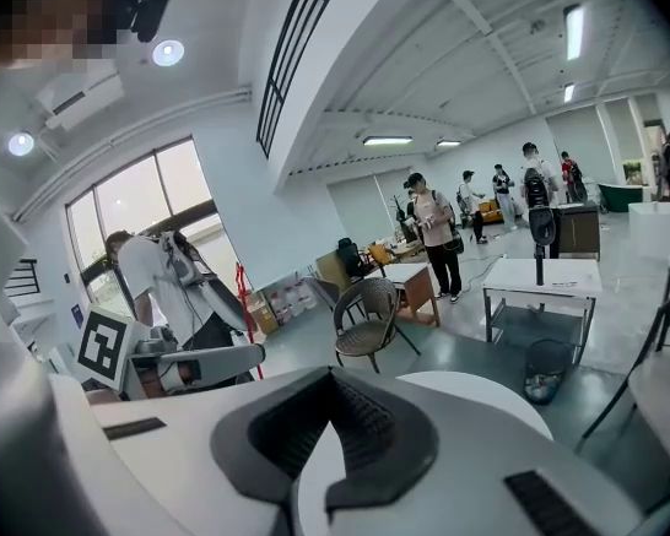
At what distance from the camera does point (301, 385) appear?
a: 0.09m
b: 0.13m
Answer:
a
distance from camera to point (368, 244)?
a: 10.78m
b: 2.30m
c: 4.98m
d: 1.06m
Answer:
c
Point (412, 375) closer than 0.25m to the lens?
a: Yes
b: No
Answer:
b
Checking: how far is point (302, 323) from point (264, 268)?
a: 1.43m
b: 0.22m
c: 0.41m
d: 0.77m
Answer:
a
